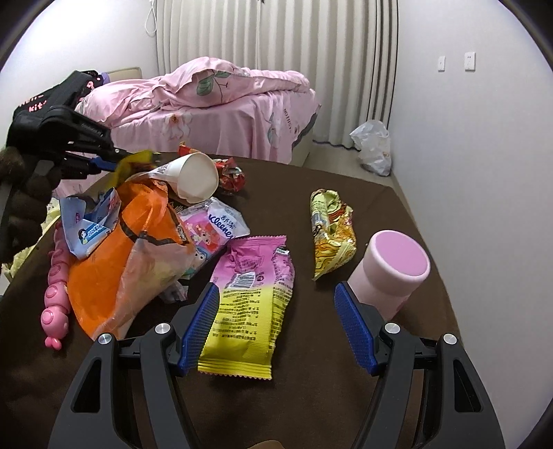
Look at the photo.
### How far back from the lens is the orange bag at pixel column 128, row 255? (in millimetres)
Around 108 millimetres

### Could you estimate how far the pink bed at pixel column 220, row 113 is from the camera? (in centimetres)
Around 40.8 centimetres

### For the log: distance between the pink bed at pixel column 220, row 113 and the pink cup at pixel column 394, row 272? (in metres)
Around 0.454 metres

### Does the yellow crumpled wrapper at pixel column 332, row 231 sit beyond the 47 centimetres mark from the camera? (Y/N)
N

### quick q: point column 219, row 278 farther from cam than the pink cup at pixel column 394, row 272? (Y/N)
Y

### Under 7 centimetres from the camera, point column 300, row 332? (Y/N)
N

